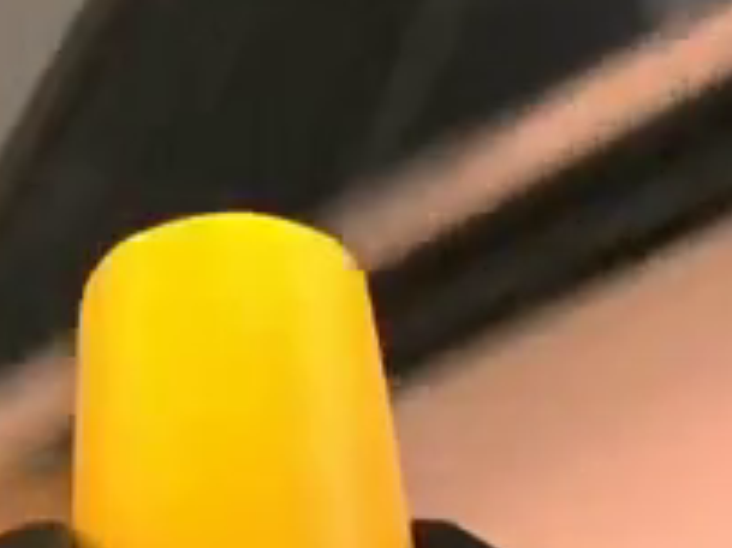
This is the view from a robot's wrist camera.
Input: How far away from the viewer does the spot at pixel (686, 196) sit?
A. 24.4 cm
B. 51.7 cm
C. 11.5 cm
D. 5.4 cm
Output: A
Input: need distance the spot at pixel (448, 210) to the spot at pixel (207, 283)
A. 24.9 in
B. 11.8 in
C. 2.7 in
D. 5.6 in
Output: D
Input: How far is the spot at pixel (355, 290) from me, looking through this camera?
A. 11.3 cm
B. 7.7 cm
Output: A
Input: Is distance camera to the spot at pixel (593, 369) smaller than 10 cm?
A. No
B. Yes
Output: A
